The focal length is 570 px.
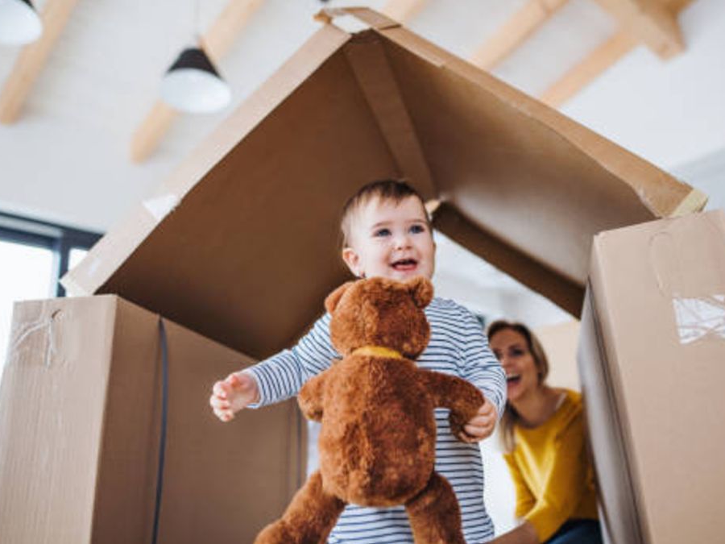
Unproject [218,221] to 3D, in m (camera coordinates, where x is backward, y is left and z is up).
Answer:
(-0.82, 0.20, 0.07)

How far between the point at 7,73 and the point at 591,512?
2.70 m

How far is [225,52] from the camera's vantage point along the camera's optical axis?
8.41 feet

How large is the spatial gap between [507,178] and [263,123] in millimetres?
382

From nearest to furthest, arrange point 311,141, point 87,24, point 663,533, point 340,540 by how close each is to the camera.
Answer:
1. point 663,533
2. point 340,540
3. point 311,141
4. point 87,24

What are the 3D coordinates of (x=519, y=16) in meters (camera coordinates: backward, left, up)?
(-2.66, -0.75, 1.23)

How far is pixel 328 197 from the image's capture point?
3.34 ft

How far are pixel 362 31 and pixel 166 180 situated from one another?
32cm

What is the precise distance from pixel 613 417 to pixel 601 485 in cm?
37

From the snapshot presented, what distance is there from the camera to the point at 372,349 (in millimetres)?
480

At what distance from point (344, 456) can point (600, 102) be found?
9.71 ft

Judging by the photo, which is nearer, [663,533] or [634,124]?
[663,533]

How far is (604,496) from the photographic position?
0.86 m

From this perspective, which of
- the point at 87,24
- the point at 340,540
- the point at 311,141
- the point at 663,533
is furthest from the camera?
the point at 87,24

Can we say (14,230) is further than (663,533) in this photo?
Yes

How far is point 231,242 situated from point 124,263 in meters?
0.20

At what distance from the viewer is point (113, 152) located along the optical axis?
2903mm

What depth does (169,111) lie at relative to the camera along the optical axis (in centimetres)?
275

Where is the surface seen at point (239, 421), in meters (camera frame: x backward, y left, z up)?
(-0.92, 0.19, -0.24)

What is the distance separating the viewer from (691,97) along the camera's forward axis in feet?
8.14

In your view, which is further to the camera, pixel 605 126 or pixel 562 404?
pixel 605 126

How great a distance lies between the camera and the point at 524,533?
936 millimetres

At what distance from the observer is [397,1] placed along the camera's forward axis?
2458 millimetres
